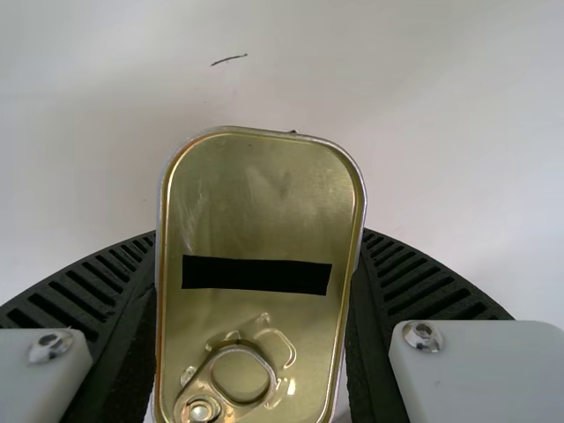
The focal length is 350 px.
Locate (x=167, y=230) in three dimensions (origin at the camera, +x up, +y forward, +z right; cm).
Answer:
(-0.7, 9.9, -3.3)

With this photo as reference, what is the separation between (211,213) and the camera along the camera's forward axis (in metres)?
0.10

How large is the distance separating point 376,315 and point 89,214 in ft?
0.64

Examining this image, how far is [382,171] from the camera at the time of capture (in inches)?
8.70

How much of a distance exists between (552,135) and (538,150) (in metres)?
0.01

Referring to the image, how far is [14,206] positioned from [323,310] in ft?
0.68

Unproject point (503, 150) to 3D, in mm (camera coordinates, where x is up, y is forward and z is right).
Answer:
(37, 224, 146)

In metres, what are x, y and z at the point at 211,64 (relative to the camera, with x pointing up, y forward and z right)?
(0.086, 0.208, -0.043)

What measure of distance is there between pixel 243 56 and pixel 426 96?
118 mm

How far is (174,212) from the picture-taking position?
0.10 m

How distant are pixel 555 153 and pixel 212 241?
24.2 cm

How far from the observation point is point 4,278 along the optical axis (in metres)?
0.21

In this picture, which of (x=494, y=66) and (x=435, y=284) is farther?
(x=494, y=66)

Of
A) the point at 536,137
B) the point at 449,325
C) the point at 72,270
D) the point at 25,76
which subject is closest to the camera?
the point at 449,325

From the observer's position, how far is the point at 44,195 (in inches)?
8.26

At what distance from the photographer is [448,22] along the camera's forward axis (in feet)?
0.70

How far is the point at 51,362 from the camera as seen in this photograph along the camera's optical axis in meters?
0.06

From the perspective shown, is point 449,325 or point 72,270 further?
point 72,270

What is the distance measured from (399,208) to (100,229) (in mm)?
191

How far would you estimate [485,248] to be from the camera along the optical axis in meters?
0.23

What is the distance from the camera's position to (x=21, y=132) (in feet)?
0.68

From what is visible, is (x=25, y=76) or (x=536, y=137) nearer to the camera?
(x=25, y=76)

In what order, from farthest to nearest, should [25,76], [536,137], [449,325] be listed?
[536,137] → [25,76] → [449,325]
